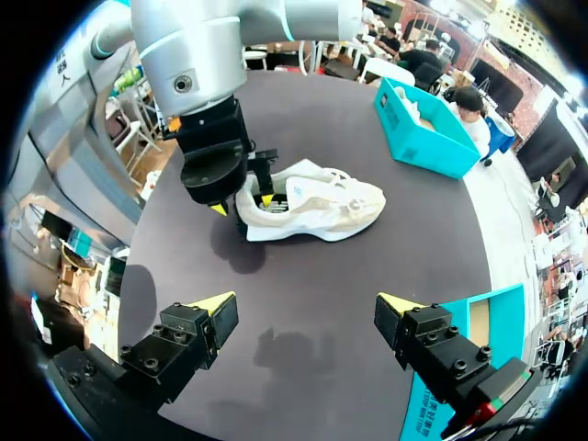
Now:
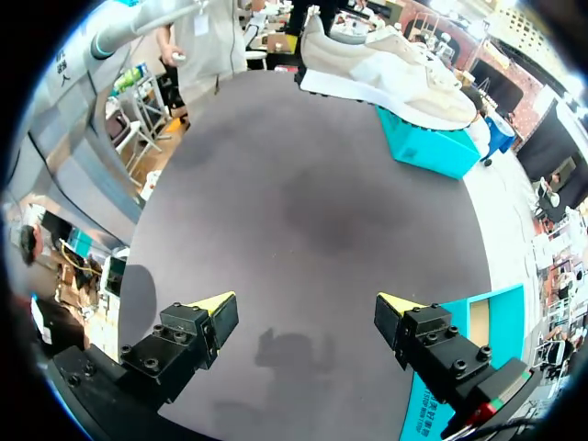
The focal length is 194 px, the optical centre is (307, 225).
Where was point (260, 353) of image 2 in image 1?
[260, 353]
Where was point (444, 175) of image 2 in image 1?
[444, 174]
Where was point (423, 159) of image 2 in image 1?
[422, 159]
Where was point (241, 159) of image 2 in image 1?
hidden
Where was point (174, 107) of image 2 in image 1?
hidden
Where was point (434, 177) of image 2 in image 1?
[434, 177]
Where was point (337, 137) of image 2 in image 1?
[337, 137]
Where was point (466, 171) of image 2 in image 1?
[466, 171]
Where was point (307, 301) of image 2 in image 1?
[307, 301]
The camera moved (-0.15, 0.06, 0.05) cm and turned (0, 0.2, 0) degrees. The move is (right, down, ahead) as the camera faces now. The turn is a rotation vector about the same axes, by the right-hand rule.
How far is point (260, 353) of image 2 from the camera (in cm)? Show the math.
In image 1: (260, 353)
Lens distortion: too large to triangulate
Depth ≈ 27.0 cm
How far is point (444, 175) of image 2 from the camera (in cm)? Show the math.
In image 1: (444, 174)
Lens distortion: too large to triangulate
Depth ≈ 52.0 cm
